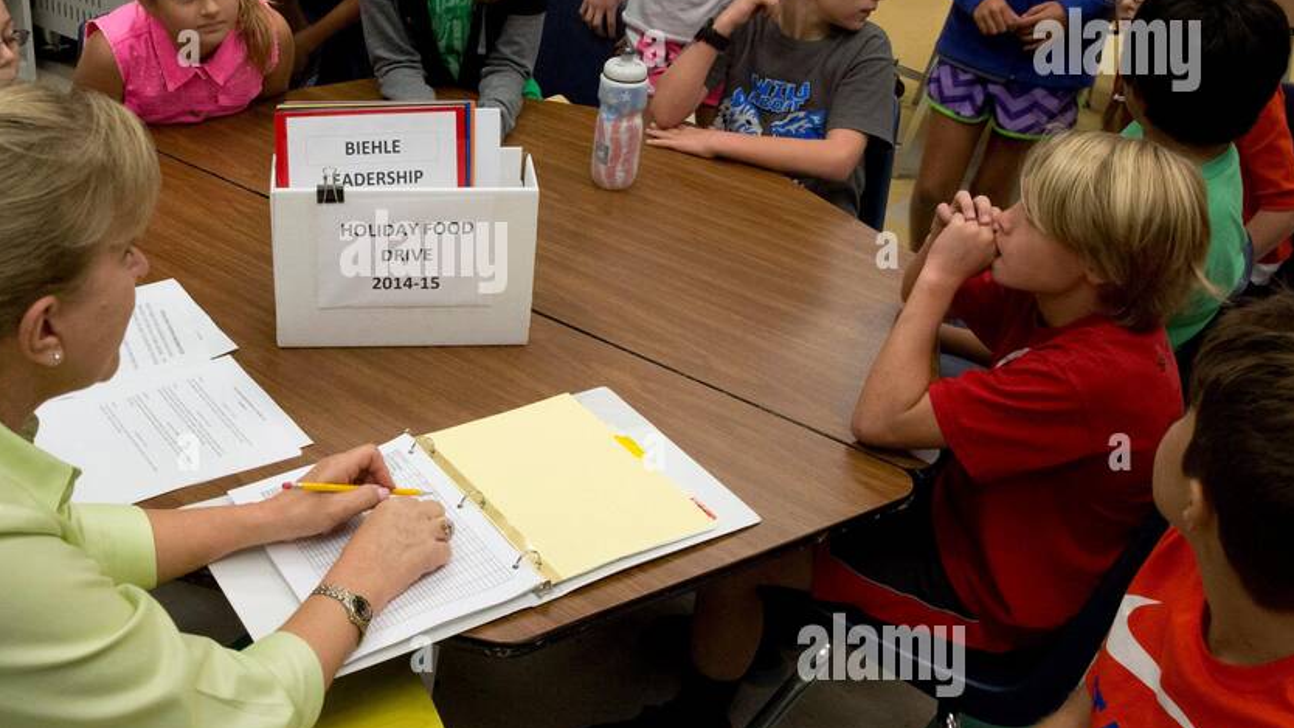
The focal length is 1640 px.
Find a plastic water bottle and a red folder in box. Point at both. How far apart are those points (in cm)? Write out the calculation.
Plastic water bottle: pixel (619, 121), depth: about 240.5 cm
Red folder in box: pixel (371, 112), depth: about 195.0 cm
Offset across the image: about 35.2 cm
Depth offset = 240.5 - 195.0 = 45.5 cm
Total distance = sqrt(offset across the image^2 + depth offset^2) = sqrt(35.2^2 + 45.5^2) = 57.5 cm
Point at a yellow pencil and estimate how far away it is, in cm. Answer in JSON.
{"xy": [343, 489], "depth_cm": 169.5}
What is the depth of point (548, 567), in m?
1.648
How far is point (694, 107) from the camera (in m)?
2.722
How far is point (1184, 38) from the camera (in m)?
2.299
